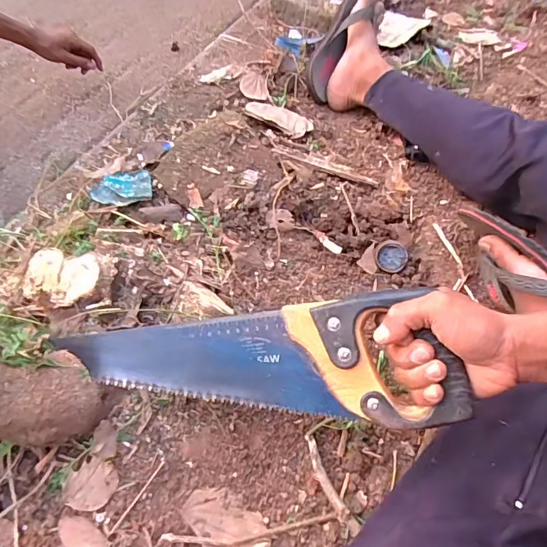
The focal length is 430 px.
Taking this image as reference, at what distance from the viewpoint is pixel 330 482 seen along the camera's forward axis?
16.43 inches

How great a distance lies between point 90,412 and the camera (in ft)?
1.347

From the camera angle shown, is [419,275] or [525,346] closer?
[525,346]

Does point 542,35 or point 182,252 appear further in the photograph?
point 542,35

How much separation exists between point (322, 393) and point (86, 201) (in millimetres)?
440

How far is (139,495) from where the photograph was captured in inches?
16.26

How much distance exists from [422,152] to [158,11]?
89.2cm

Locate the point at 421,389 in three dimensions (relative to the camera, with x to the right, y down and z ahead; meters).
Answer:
(0.115, 0.091, 0.333)

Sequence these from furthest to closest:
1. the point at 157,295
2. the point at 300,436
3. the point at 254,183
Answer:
the point at 254,183, the point at 157,295, the point at 300,436

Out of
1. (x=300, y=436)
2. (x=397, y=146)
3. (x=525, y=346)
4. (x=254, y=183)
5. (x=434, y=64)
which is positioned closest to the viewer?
(x=525, y=346)

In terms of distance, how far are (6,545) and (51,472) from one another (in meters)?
0.068

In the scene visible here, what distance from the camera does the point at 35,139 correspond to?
2.874 feet

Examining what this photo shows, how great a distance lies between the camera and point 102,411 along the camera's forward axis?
42.5 cm

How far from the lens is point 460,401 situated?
12.91 inches

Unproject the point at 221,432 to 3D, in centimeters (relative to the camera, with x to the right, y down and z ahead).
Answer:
(-5.3, 16.4, 44.1)

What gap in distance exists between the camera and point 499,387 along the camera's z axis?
322 millimetres

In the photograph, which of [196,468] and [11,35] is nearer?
[196,468]

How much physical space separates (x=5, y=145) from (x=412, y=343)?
90.2 cm

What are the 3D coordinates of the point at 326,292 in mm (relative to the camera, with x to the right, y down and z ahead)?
(66, 24, 534)

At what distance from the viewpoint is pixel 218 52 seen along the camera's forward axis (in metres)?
0.822

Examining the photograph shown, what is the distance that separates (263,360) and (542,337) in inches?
8.63

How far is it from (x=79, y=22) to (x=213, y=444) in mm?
1150

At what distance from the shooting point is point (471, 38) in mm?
798
